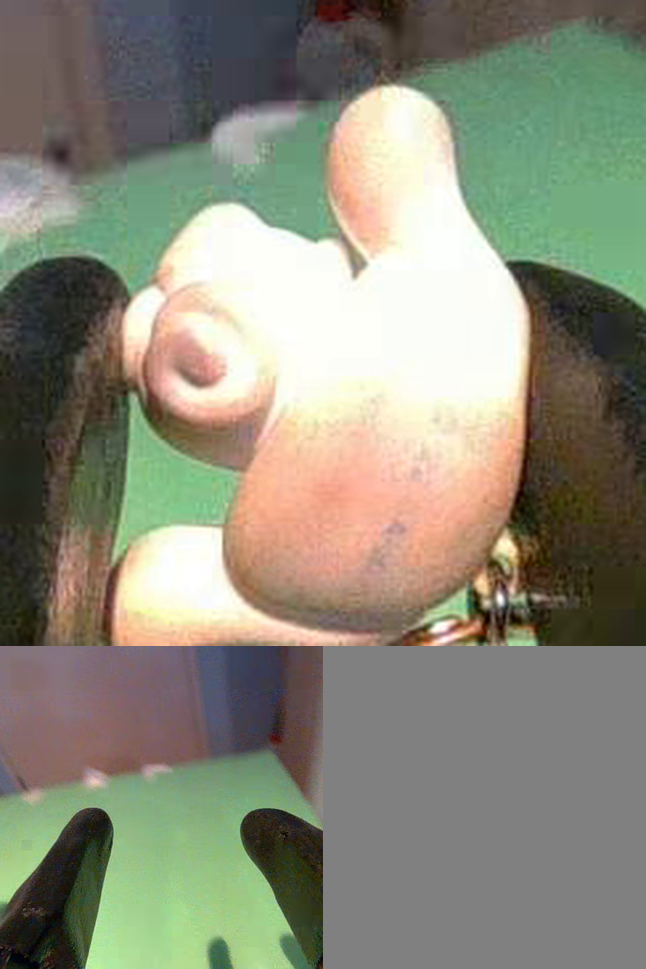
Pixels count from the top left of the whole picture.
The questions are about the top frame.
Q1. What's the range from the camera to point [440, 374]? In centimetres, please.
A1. 8.1 centimetres

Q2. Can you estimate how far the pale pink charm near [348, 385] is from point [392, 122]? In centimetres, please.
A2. 2.1 centimetres

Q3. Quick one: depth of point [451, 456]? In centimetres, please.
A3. 8.1 centimetres

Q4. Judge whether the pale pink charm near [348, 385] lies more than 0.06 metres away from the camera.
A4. yep

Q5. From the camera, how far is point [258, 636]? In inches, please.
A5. 3.5 inches

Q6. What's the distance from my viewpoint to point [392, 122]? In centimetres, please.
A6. 8.4 centimetres

